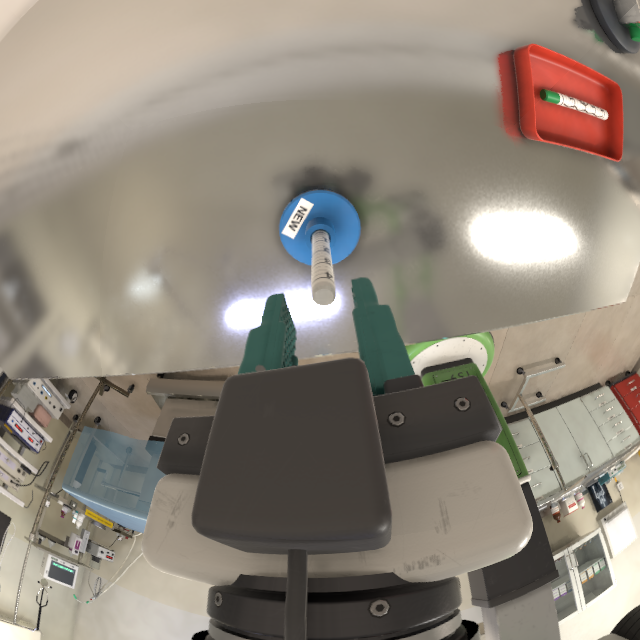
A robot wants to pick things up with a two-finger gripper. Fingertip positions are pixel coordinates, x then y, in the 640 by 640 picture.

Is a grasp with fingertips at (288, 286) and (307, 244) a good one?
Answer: No

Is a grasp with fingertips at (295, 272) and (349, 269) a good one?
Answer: Yes

